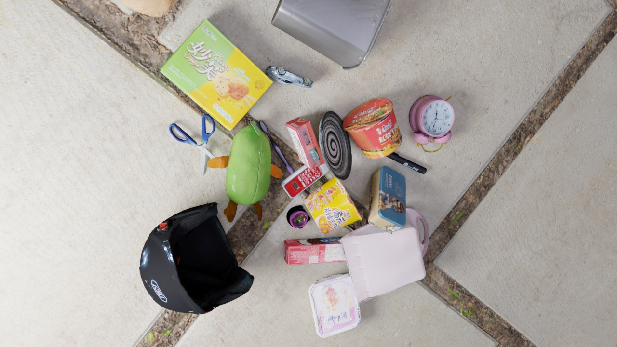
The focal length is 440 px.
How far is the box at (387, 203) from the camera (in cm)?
118.7
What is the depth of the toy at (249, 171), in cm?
108.3
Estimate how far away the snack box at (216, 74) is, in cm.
103.0
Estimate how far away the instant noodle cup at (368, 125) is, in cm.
114.3
